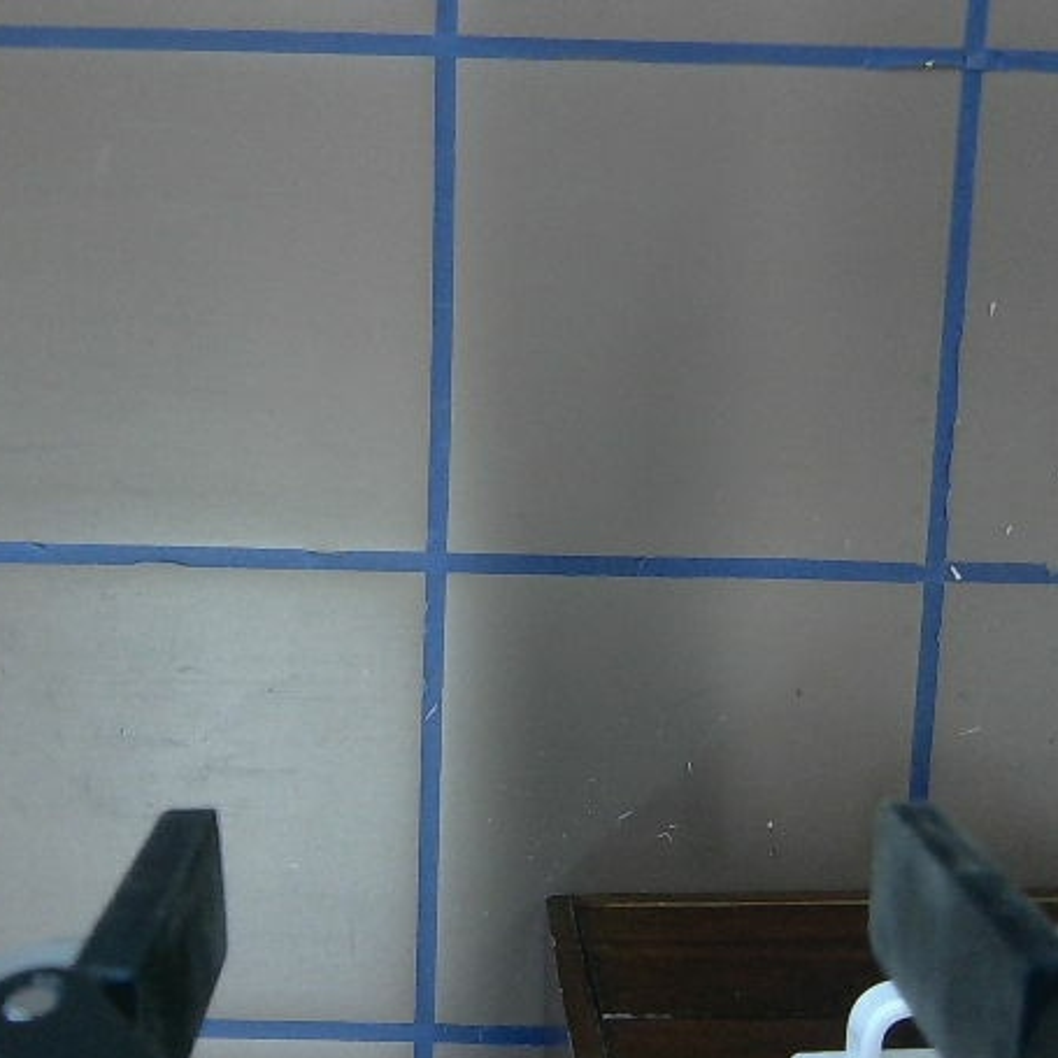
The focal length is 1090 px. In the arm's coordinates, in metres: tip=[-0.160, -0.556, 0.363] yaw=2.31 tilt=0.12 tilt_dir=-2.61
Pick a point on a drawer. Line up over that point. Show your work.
Drawer: pixel (731, 975)
Where the gripper would land: (494, 569)
Gap right in the picture ~ 0.095 m
Gap up in the picture ~ -0.164 m
Picture right, in the arm's axes = (cos(yaw), sin(yaw)) = (cos(2.31), sin(2.31)) = (-0.674, 0.739)
Picture up, in the arm's axes = (-sin(yaw), cos(yaw)) = (-0.739, -0.674)
Move = gap right * picture right + gap up * picture up = 0.095 * (-0.674, 0.739) + (-0.164) * (-0.739, -0.674) = (0.057, 0.181) m
Target = tip + move = (-0.160, -0.556) + (0.057, 0.181) = (-0.103, -0.375) m
Distance to move = sqrt(0.057**2 + 0.181**2) = 0.190 m
Lined up before the move (within 0.02 m)? 0.190 >= 0.02, so no
